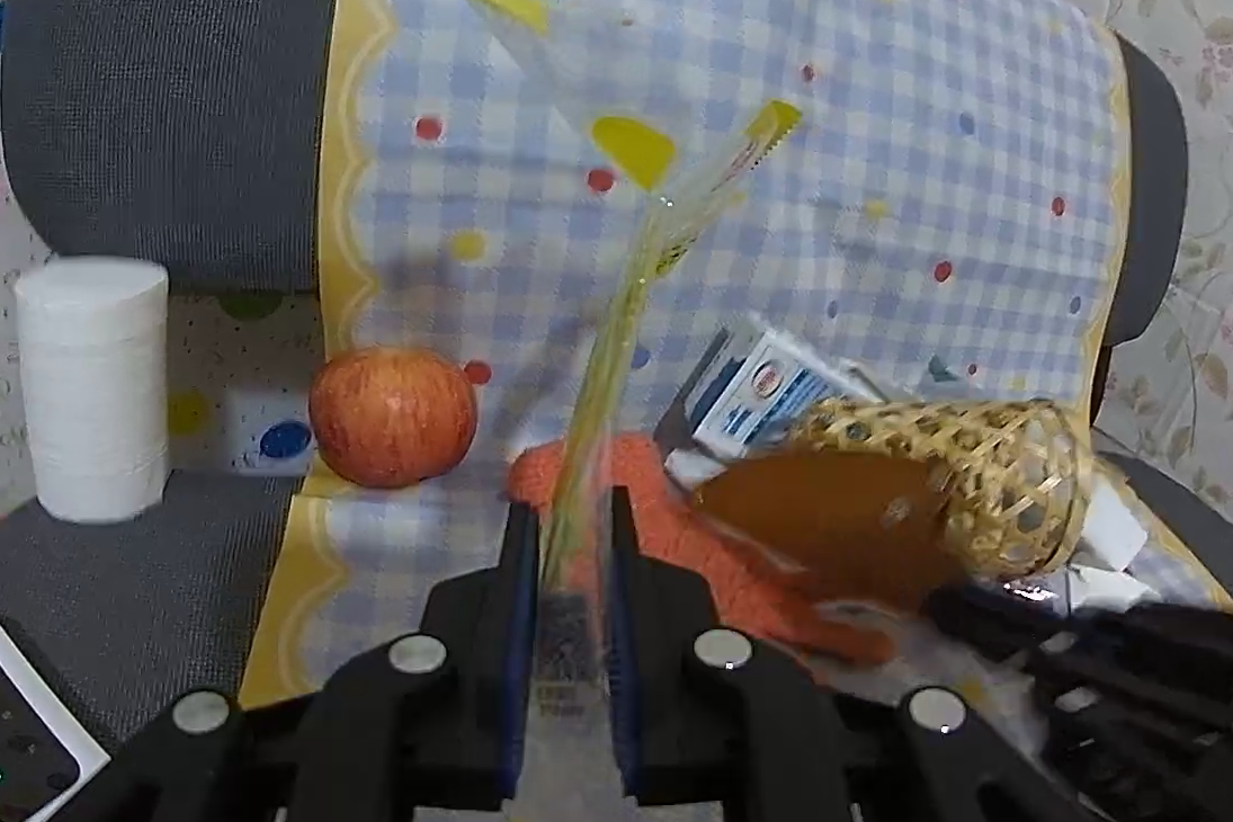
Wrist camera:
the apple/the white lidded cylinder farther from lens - The apple.
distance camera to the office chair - 255 mm.
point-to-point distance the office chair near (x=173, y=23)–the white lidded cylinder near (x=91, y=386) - 167 mm.
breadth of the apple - 81 mm.
